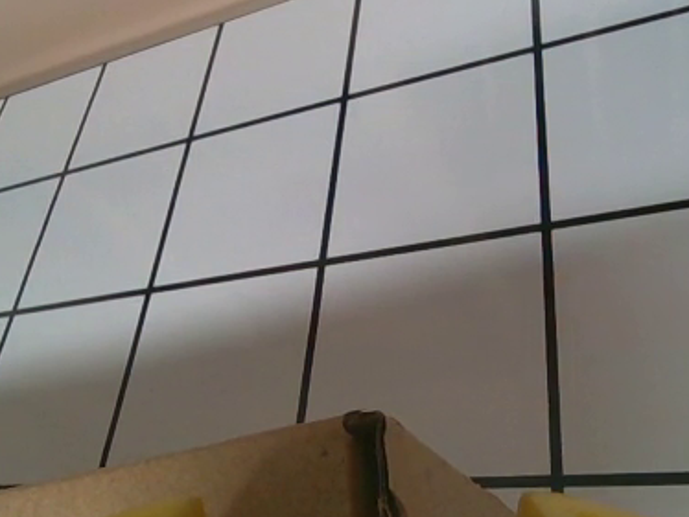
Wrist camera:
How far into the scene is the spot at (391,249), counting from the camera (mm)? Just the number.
315
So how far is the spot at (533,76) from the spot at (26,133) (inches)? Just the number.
14.2
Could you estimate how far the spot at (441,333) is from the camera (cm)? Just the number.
28.2
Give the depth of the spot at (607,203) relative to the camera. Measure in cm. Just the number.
28.0
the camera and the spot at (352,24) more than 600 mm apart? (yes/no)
no
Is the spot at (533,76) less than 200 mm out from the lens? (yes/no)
no
